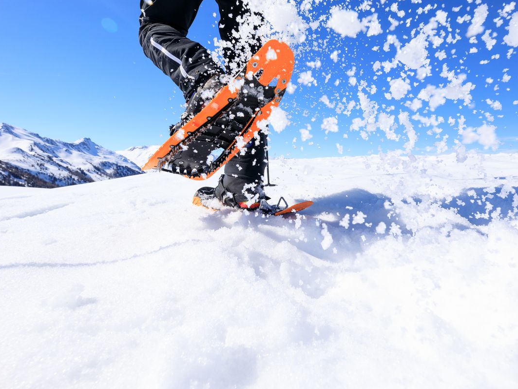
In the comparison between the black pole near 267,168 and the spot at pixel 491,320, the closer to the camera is the spot at pixel 491,320.
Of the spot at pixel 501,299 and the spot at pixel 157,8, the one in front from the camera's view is the spot at pixel 501,299.
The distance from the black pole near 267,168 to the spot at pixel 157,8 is 0.90 m.
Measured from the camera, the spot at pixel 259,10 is 1.64 m away.
